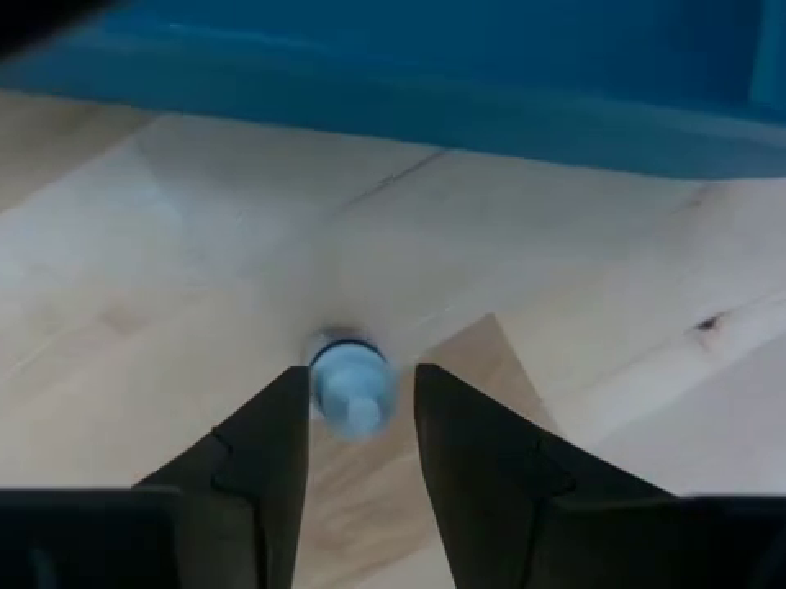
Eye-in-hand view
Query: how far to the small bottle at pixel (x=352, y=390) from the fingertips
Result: 0.3 in
